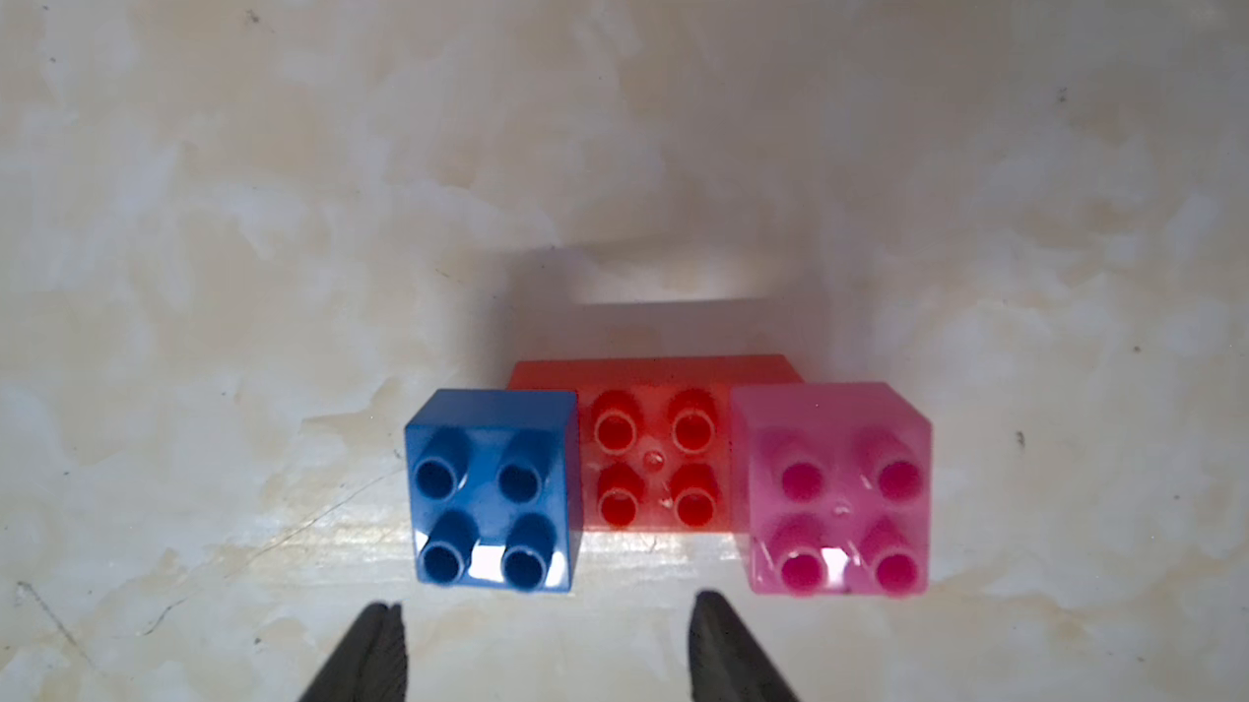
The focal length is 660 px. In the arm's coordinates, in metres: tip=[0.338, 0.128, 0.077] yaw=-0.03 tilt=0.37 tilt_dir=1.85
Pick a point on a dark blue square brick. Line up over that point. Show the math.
Dark blue square brick: at (492, 445)
Going straight down, the gripper lands at: (570, 528)
Error right in the picture ≈ -0.015 m
Error up in the picture ≈ 0.015 m
Picture right, in the arm's axes = (cos(yaw), sin(yaw)) = (cos(-0.03), sin(-0.03)) = (1.000, -0.030)
Picture up, in the arm's axes = (-sin(yaw), cos(yaw)) = (0.030, 1.000)
Move = error right × picture right + error up × picture up = -0.015 × (1.000, -0.030) + 0.015 × (0.030, 1.000) = (-0.015, 0.015) m
New position = tip + move = (0.338, 0.128) + (-0.015, 0.015) = (0.323, 0.143) m
Distance to move = √((-0.015)² + 0.015²) = 0.021 m
Lined up before moving (within 0.02 m)? 0.021 ≥ 0.02, so no
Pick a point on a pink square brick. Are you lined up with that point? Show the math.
Pink square brick: at (833, 445)
Going straight down, the gripper lands at: (570, 528)
Error right in the picture ≈ 0.047 m
Error up in the picture ≈ 0.017 m
Picture right, in the arm's axes = (cos(yaw), sin(yaw)) = (cos(-0.03), sin(-0.03)) = (1.000, -0.030)
Picture up, in the arm's axes = (-sin(yaw), cos(yaw)) = (0.030, 1.000)
Move = error right × picture right + error up × picture up = 0.047 × (1.000, -0.030) + 0.017 × (0.030, 1.000) = (0.048, 0.016) m
New position = tip + move = (0.338, 0.128) + (0.048, 0.016) = (0.386, 0.144) m
Distance to move = √(0.048² + 0.016²) = 0.051 m
Lined up (within 0.02 m)? 0.051 ≥ 0.02, so no
